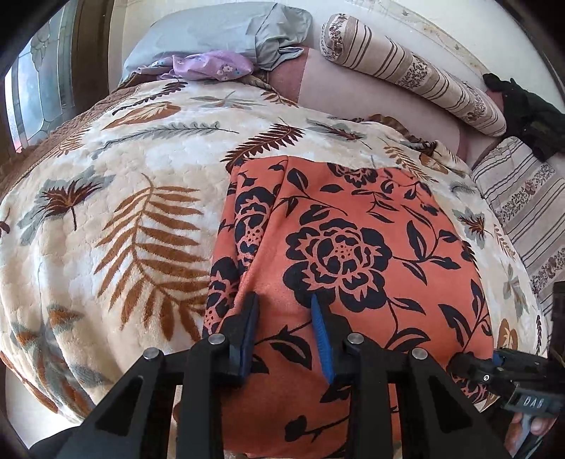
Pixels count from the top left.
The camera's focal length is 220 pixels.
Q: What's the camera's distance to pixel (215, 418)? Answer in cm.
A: About 4.4 centimeters from the camera.
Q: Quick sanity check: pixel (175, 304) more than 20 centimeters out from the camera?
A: No.
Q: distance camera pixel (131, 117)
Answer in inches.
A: Depth: 12.0 inches.
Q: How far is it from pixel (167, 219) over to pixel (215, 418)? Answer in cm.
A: Around 16.6 centimeters.
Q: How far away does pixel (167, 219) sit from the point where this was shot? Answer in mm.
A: The depth is 171 millimeters.
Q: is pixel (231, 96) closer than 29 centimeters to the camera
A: No.
